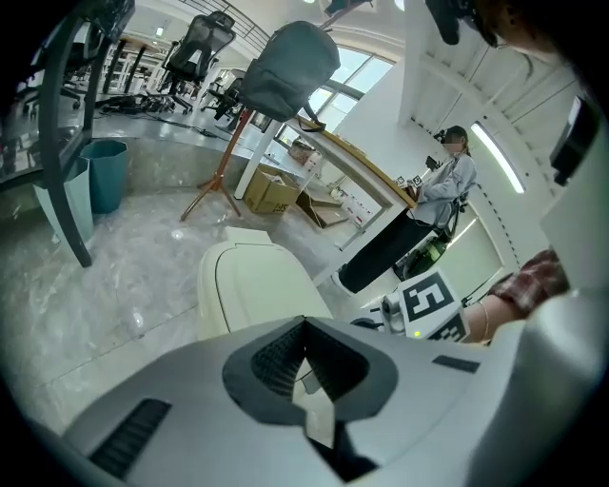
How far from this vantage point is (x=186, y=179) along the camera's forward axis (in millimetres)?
770

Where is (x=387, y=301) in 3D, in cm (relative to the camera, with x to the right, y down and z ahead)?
(11.0, 7.3, 16.2)

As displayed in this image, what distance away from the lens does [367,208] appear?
3.124 metres

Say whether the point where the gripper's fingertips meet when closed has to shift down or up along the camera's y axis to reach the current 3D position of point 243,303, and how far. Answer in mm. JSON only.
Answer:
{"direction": "down", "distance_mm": 30}

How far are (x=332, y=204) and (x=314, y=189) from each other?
0.494 metres

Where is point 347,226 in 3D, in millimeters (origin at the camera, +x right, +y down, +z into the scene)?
(929, -368, 2856)

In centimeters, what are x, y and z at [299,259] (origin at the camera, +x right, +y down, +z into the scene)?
(-2.5, 11.1, 108.9)

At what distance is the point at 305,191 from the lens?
1.870 metres

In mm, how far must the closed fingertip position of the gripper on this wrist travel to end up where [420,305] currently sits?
120

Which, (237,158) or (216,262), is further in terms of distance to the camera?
(237,158)

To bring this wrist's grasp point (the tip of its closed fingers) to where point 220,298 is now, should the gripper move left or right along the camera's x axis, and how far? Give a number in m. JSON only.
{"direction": "left", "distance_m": 0.118}

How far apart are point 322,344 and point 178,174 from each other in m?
1.139

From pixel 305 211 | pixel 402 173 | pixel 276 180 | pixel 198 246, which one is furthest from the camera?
pixel 402 173

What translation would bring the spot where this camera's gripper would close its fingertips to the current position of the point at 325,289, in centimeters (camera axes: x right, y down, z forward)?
(16.5, 28.0, 91.8)

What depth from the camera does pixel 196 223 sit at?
703 mm

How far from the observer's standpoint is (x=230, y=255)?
9.01 inches

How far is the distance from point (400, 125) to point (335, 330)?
4.260 meters

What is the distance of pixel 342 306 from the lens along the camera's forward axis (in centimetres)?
100.9

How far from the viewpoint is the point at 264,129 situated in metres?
4.148

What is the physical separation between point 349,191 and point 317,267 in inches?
108.35

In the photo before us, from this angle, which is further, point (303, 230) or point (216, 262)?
point (303, 230)

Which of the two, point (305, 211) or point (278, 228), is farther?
point (305, 211)

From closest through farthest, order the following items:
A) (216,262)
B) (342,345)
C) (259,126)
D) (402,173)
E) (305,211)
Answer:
(342,345) → (216,262) → (305,211) → (402,173) → (259,126)

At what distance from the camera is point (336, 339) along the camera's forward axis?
71 millimetres

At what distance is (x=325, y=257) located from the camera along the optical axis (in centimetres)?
137.4

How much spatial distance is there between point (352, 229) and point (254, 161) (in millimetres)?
2466

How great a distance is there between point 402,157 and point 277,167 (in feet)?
9.923
